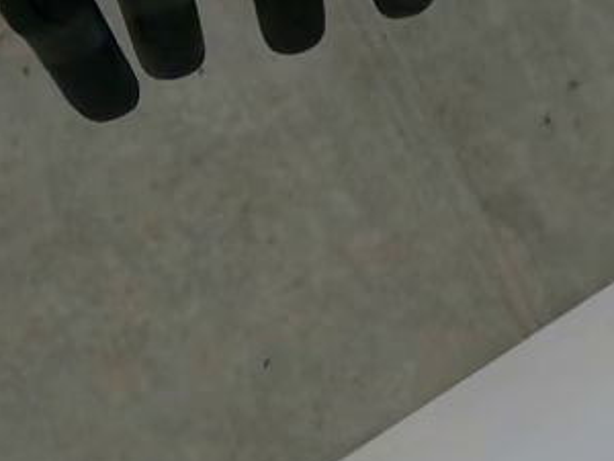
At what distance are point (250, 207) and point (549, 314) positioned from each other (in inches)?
10.56

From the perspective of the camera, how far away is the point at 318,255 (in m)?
0.65

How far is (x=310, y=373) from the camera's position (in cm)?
64.6

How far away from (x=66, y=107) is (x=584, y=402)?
0.42m

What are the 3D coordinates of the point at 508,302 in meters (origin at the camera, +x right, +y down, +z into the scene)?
(0.172, 0.061, 0.671)

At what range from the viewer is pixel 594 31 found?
690 millimetres

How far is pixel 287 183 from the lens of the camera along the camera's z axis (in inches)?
25.57

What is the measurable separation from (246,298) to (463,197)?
7.75 inches

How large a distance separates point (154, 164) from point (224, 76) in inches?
3.38

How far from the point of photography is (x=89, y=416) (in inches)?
24.55

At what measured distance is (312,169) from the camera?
0.65m

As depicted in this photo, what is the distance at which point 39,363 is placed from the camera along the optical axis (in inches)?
24.43

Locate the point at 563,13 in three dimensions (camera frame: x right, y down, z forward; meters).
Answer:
(0.220, -0.186, 0.686)

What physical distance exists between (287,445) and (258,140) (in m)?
0.24

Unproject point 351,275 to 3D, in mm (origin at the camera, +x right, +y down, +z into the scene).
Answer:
(37, 37, 654)

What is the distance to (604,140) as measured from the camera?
2.257 feet

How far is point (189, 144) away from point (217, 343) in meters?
0.15

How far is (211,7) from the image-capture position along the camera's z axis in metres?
0.64
